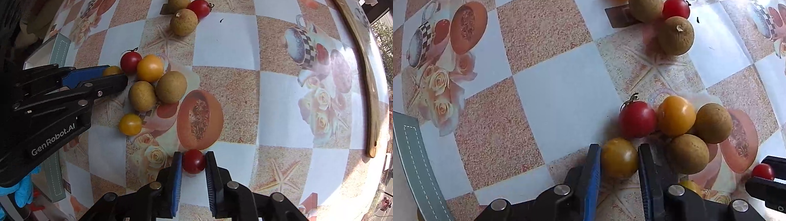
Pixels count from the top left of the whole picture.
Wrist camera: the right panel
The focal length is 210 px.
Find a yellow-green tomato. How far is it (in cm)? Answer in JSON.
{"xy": [619, 158], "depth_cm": 11.5}
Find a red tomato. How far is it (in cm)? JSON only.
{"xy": [763, 170], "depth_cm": 12.5}
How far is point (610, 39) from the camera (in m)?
0.15
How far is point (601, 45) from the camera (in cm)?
14.7
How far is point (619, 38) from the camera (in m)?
0.15
